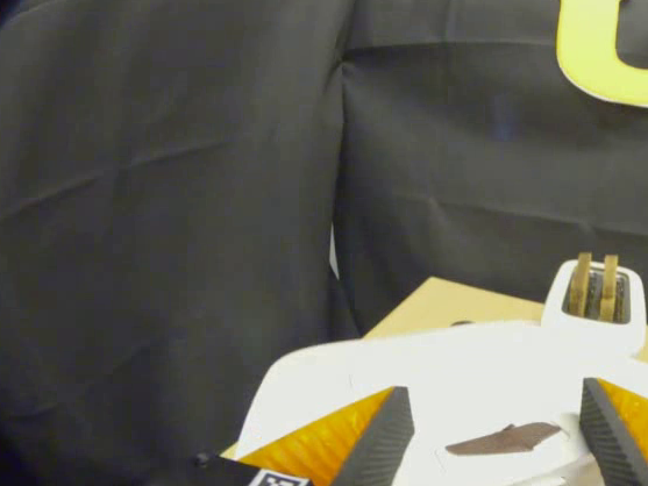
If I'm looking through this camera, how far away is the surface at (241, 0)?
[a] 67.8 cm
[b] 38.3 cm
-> [a]
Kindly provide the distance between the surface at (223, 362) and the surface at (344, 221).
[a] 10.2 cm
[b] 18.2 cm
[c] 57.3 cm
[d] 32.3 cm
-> [c]
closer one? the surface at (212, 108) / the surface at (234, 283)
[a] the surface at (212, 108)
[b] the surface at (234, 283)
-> [a]
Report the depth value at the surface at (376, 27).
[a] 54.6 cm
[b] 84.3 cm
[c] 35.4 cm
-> [b]
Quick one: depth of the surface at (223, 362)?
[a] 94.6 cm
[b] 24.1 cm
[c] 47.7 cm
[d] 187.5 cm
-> [a]
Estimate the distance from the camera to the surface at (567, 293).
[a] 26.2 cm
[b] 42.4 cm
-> [b]
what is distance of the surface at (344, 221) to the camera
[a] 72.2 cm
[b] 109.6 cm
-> [b]
